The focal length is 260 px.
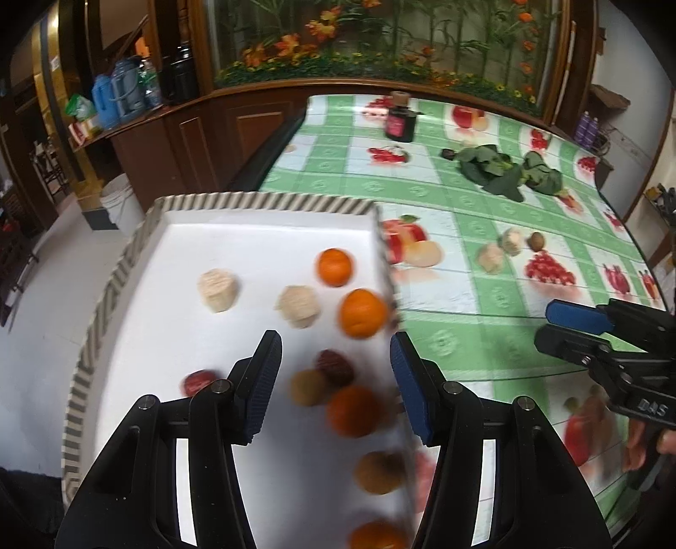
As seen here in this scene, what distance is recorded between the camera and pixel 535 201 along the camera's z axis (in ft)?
1.07

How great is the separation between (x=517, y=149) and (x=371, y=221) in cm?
49.3

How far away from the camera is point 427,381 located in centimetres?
8.1

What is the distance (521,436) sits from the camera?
5.0 cm

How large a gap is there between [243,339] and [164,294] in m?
0.09

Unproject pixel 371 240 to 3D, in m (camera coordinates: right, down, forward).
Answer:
(0.035, -0.034, 0.245)

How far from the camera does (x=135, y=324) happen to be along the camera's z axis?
16.9 centimetres

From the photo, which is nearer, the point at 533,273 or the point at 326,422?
the point at 326,422

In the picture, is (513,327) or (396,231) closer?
(513,327)

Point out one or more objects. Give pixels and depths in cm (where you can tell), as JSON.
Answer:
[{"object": "pale block", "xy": [297, 306], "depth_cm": 18.1}, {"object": "orange", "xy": [376, 535]}, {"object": "dark red fruit", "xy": [336, 367], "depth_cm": 15.8}, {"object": "brown fruit", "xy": [378, 473], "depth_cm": 11.2}, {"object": "tray", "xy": [263, 201], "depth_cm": 23.2}, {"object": "tan fruit", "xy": [309, 385], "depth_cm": 14.7}]

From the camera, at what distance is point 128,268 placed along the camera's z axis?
0.576 feet

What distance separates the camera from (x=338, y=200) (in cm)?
23.4

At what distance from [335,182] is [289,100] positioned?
0.98 m

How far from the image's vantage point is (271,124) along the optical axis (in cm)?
109.3

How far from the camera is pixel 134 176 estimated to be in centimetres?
107.9

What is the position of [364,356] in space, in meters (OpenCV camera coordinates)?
(0.021, 0.056, 0.176)

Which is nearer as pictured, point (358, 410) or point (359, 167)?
point (358, 410)

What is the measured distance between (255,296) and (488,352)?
0.20 meters
